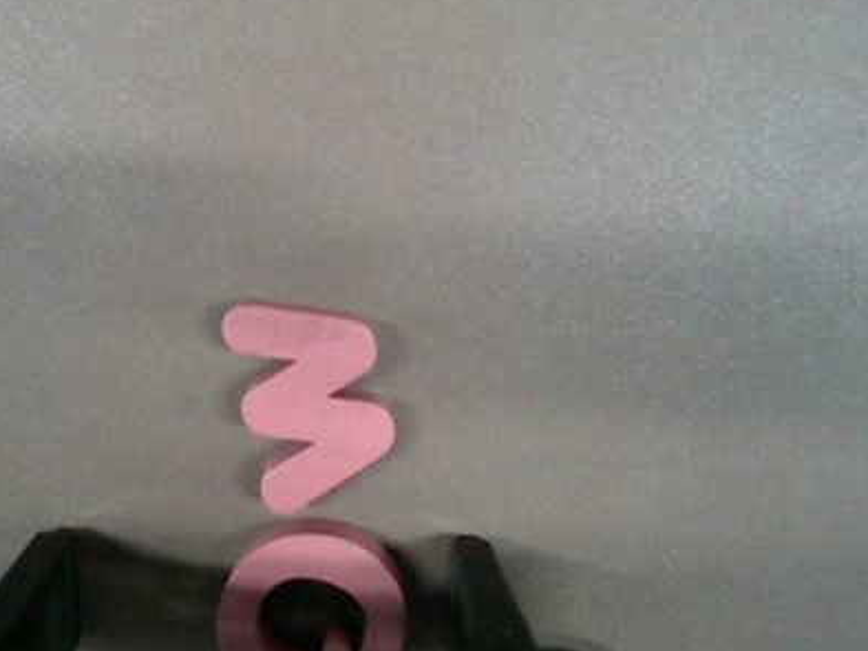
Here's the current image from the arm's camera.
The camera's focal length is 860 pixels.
You point straight at the pink Q-shaped letter at pixel (325, 552) after moving 0.012 meters to the right and 0.018 meters up.
Relative to my fingers, the red-pink letter at pixel (345, 433) is on my right.
Aiming the end effector at the red-pink letter at pixel (345, 433) requires, in the camera image, a move up.
The z-distance from the camera to the red-pink letter at pixel (345, 433) is 0.142 meters.
